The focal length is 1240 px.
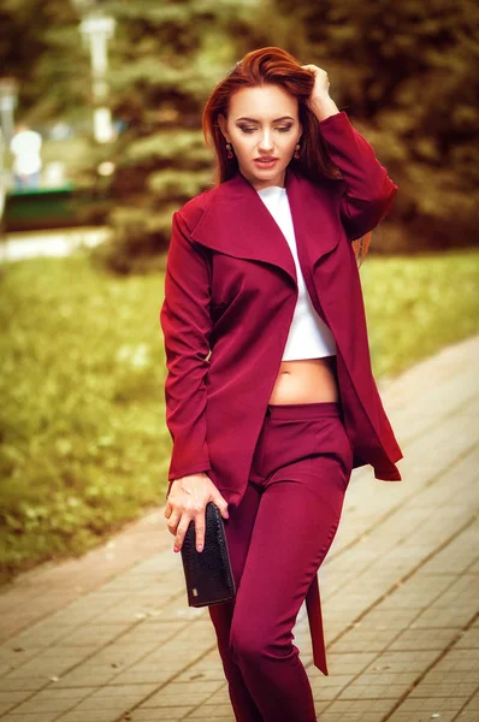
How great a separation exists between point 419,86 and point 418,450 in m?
14.0

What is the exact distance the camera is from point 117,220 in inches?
744

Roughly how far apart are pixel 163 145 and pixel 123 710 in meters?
14.7

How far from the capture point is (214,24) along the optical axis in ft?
63.5

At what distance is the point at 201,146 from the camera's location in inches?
731

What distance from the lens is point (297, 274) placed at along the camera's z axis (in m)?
3.31

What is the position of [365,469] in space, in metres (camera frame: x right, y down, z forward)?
(0.80, 0.69, 7.93)

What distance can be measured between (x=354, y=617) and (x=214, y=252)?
2.42 meters

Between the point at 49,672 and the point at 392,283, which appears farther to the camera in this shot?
the point at 392,283

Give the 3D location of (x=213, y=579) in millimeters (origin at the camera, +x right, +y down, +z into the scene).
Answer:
(-67, 563, 3211)

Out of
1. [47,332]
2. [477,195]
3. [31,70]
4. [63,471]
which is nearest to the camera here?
[63,471]

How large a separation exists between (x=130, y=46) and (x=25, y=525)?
13.5 metres

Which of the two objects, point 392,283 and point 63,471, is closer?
point 63,471

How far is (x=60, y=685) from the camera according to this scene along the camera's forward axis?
15.7ft

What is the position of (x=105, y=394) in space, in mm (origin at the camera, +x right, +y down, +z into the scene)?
(-1148, 283, 10648)

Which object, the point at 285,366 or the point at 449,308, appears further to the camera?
the point at 449,308

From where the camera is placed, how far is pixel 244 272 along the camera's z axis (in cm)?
326

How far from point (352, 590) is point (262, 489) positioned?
2381 millimetres

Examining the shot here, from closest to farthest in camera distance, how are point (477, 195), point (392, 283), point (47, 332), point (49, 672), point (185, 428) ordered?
point (185, 428)
point (49, 672)
point (47, 332)
point (392, 283)
point (477, 195)

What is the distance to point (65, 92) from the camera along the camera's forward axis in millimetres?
25828

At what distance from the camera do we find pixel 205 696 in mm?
4535

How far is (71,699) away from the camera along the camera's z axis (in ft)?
15.2

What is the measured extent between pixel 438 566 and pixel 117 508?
91.2 inches
